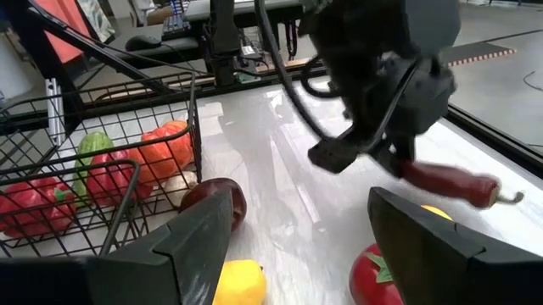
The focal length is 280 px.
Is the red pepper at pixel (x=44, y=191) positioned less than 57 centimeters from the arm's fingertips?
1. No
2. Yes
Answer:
2.
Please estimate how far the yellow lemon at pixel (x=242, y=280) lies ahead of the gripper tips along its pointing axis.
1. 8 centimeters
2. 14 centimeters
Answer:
1.
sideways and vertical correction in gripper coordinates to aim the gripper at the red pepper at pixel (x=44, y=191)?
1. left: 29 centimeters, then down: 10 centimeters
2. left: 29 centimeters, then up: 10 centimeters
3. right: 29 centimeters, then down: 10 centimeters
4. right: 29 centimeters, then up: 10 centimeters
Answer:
1.
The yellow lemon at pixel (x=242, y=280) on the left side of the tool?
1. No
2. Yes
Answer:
2.
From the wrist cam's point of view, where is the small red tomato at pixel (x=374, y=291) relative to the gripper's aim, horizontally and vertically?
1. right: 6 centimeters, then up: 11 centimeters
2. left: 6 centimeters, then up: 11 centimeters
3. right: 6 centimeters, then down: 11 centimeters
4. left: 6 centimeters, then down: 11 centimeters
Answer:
3.
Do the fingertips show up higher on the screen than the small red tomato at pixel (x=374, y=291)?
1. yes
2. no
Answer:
1.
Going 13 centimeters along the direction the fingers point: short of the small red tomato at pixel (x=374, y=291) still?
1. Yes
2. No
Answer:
2.
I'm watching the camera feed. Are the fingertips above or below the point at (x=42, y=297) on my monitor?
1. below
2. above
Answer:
2.
